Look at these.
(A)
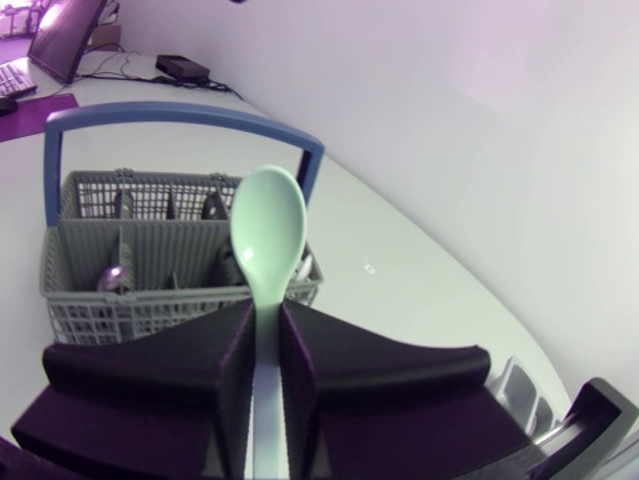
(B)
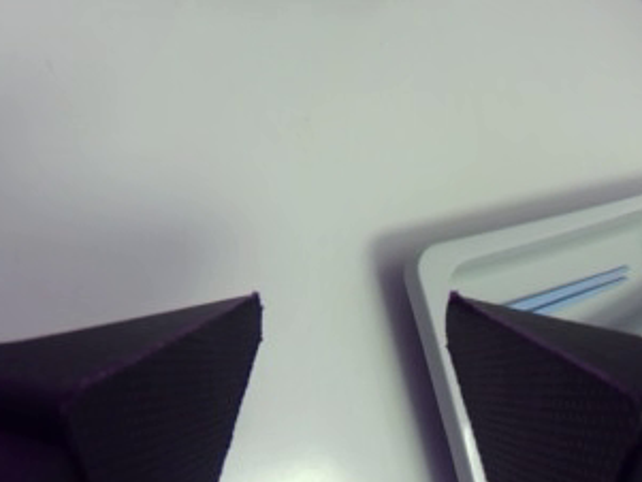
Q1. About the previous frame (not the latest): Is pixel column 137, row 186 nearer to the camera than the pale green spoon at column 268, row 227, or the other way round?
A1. the pale green spoon at column 268, row 227

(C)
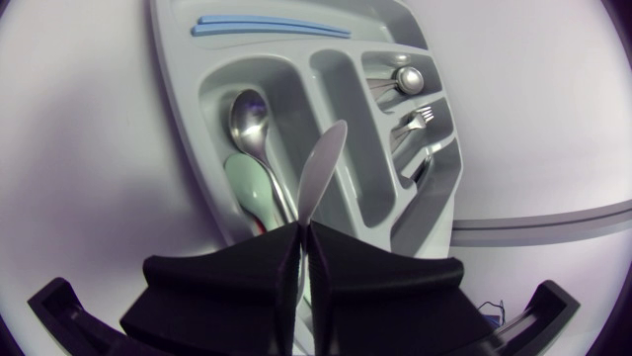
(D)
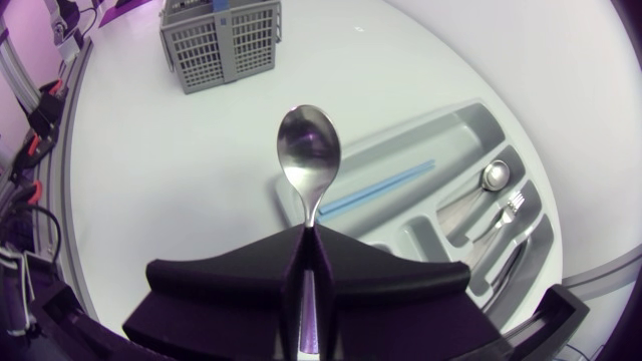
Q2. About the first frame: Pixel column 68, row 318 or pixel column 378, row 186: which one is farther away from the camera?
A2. pixel column 378, row 186

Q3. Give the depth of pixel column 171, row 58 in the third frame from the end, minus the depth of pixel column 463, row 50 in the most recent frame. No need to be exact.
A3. -239 millimetres

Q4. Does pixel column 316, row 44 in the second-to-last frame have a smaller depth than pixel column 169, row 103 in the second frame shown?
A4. yep

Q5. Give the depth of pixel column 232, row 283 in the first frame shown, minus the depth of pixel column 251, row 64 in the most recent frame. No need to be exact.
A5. -44 millimetres

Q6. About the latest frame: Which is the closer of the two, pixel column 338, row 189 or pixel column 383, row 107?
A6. pixel column 338, row 189

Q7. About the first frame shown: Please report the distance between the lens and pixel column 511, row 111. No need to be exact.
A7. ~499 millimetres

